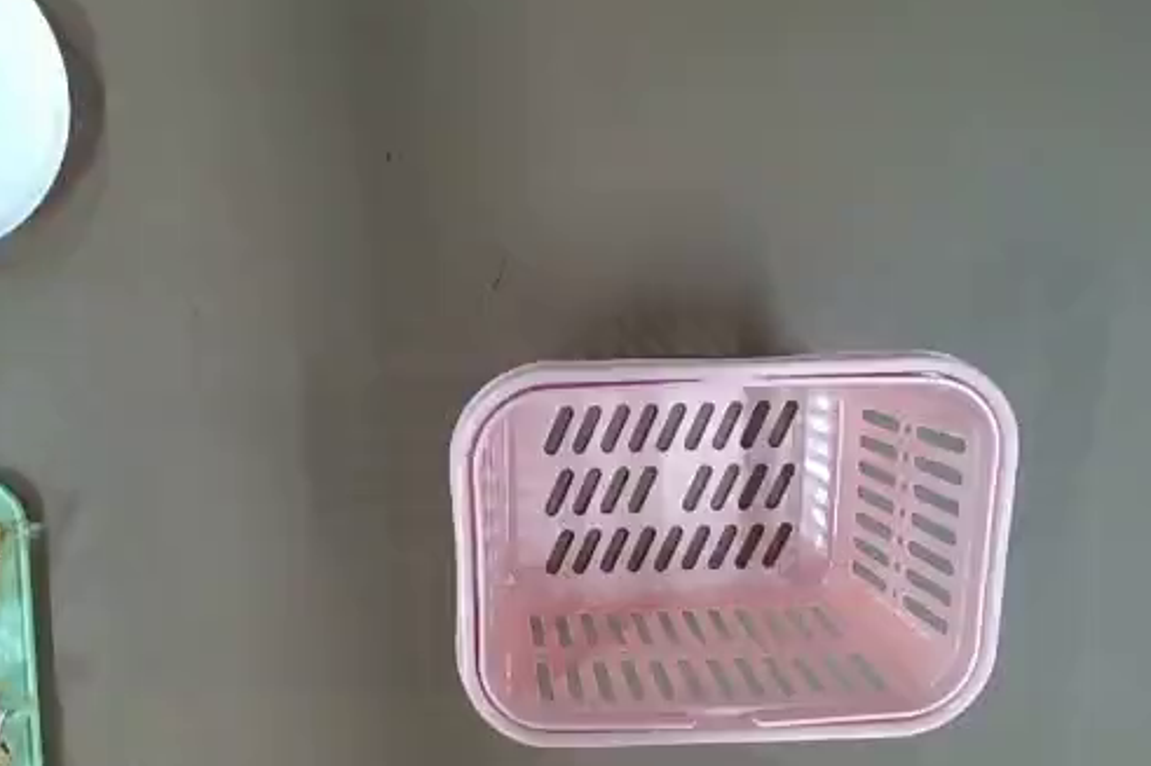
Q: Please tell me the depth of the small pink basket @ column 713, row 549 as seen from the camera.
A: It's about 60.7 centimeters away.
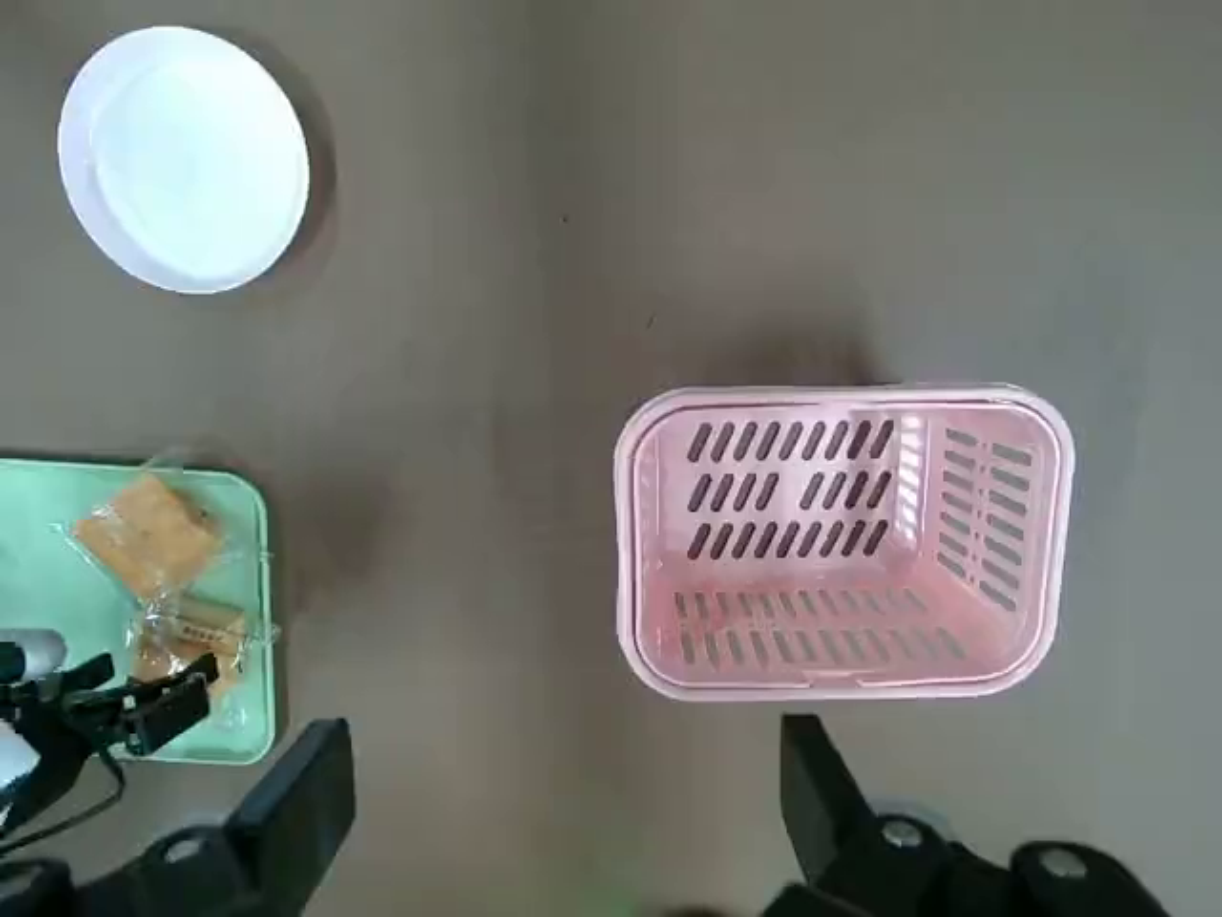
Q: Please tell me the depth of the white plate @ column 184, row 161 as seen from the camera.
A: It's about 55.1 centimeters away.
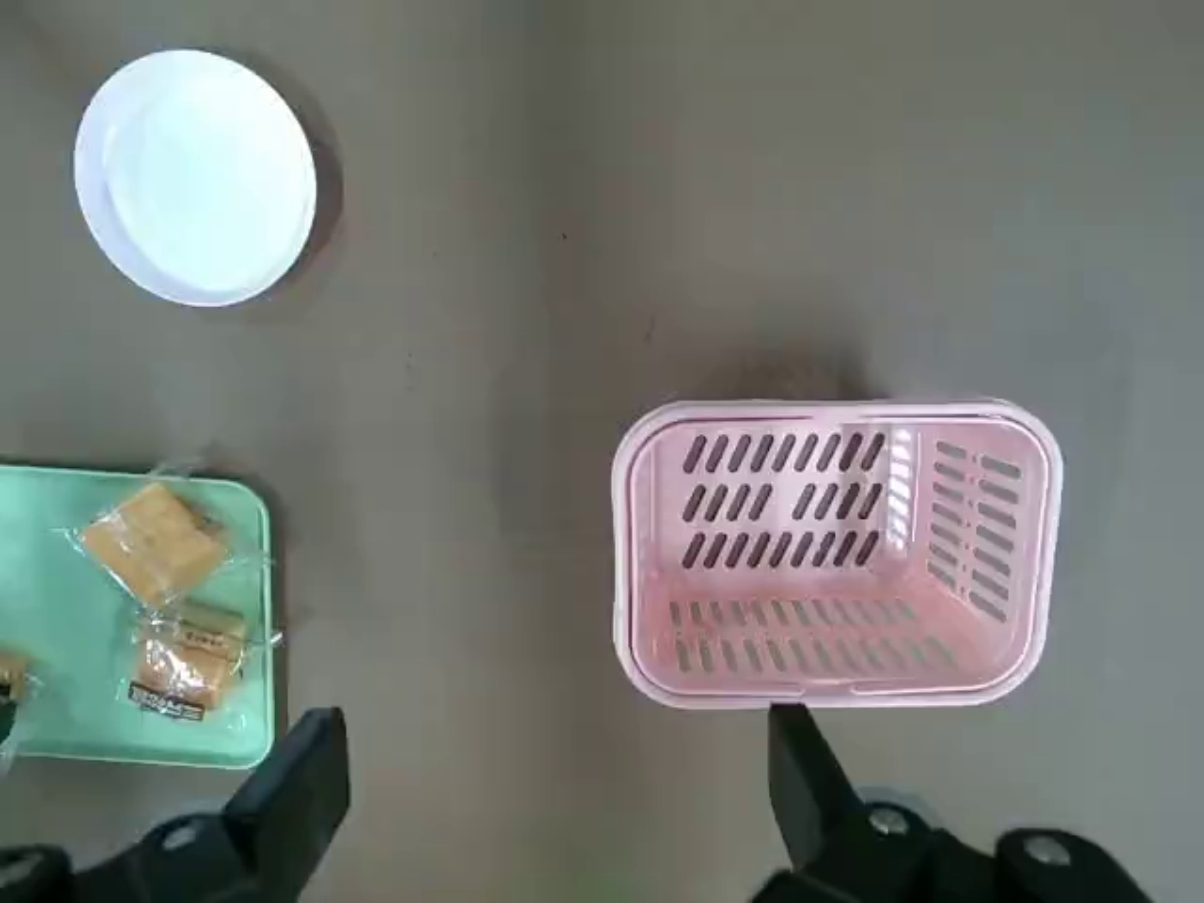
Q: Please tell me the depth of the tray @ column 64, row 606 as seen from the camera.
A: It's about 63.2 centimeters away.
